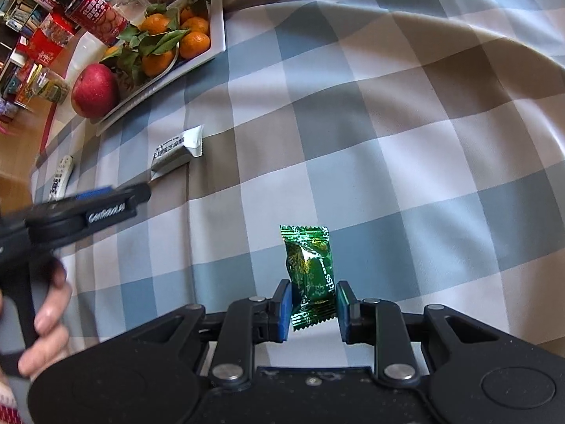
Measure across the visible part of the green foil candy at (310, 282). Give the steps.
Actual size ≈ 4.7 cm
Opposite edges: (304, 226), (315, 324)
Apparent size = √((315 − 304)² + (324 − 226)²) = 99 px
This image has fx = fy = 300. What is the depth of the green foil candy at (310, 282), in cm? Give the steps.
Depth = focal length × actual size / apparent size = 300 × 4.7 / 99 = 14.2 cm
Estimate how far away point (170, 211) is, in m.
0.278
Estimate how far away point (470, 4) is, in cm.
20.8
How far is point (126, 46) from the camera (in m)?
0.276
